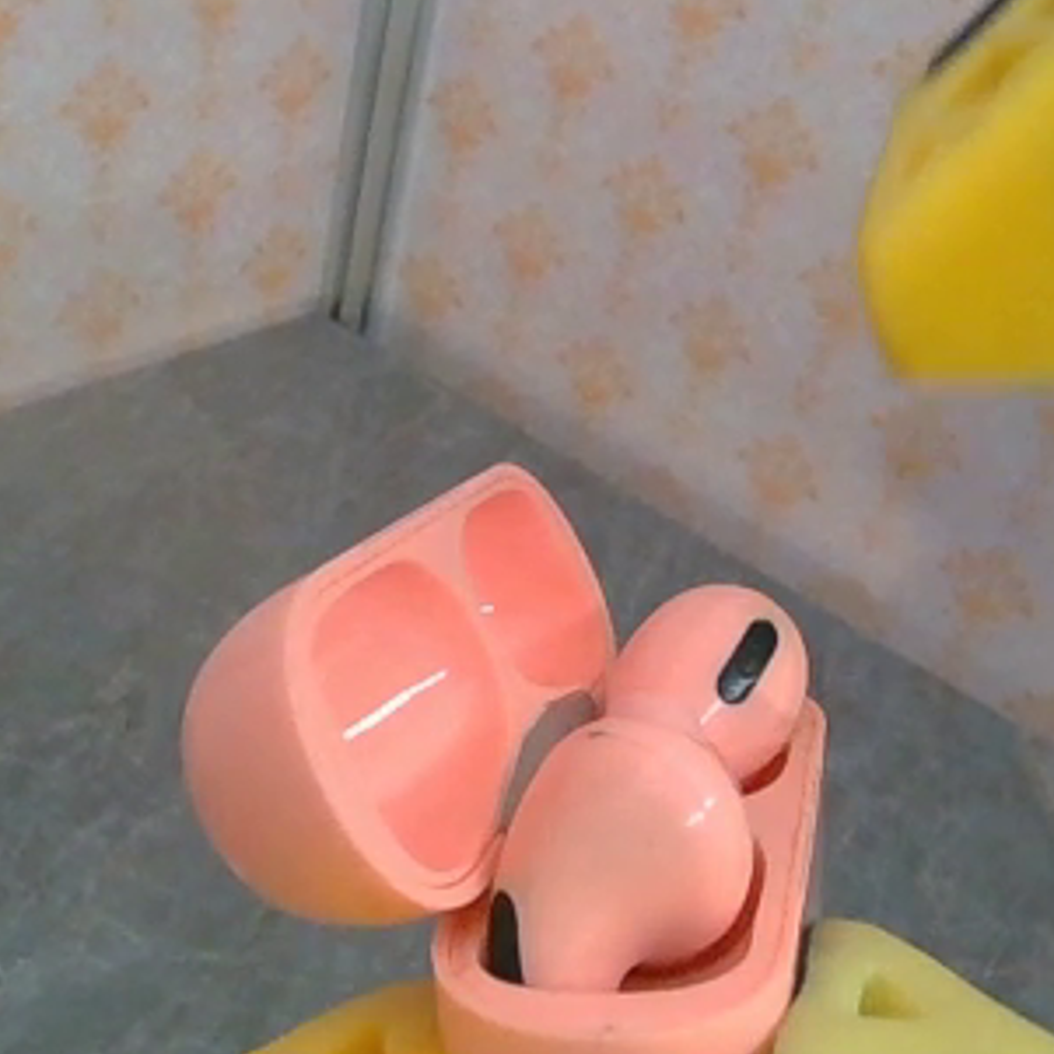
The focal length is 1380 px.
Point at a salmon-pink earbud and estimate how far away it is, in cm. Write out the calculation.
Location: (625, 866)
Edges: (544, 761), (746, 819)
Apparent size = sqrt((746 - 544)**2 + (819 - 761)**2) = 210 px
Actual size ~ 1.3 cm
Distance = focal length * actual size / apparent size = 1380 * 1.3 / 210 = 8.5 cm
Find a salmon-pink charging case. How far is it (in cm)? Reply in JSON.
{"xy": [369, 712], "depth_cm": 8.5}
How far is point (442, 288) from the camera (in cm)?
95.6
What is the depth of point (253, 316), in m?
0.93
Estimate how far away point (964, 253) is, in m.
0.13
